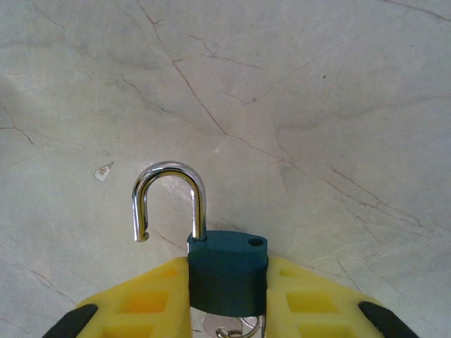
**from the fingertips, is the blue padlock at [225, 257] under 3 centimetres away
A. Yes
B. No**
A. Yes

